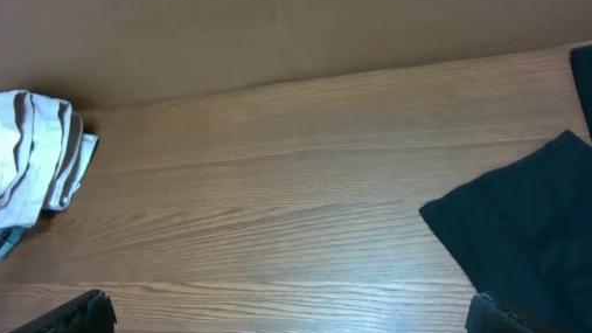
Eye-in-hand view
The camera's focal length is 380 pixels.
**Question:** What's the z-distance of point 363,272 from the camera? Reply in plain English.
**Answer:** From the lens, point 363,272 is about 541 mm away.

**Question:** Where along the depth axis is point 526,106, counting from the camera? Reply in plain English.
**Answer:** Point 526,106 appears at a camera distance of 601 mm.

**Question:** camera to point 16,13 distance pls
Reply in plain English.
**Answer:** The camera depth at point 16,13 is 572 mm.

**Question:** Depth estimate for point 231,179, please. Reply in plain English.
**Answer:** Point 231,179 appears at a camera distance of 664 mm.

